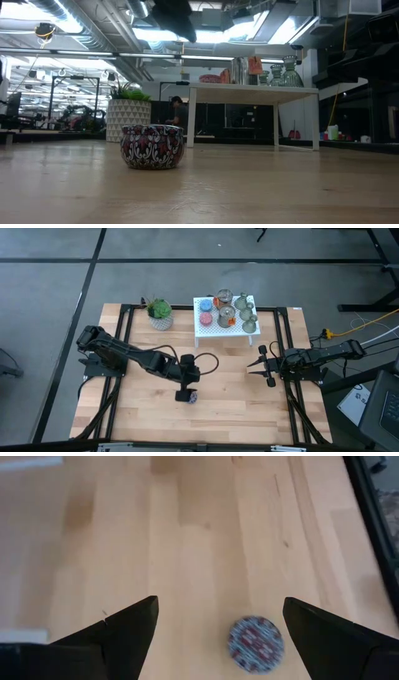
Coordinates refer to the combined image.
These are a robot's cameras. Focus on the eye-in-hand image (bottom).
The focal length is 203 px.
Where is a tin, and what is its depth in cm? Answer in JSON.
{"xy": [255, 642], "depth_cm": 22.6}
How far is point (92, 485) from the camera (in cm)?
34.6
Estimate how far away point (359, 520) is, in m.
0.314
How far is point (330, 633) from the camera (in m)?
0.073
